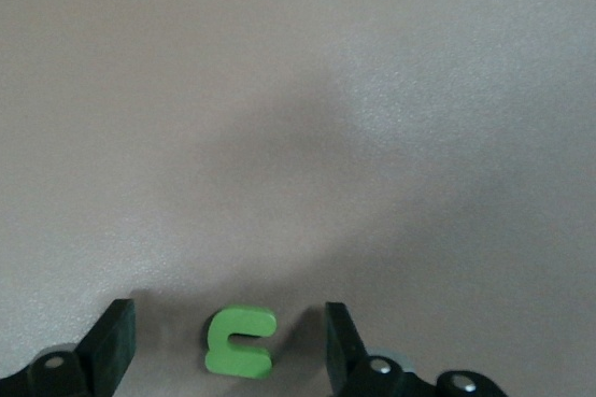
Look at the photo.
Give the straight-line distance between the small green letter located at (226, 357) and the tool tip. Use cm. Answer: ~1.5 centimeters
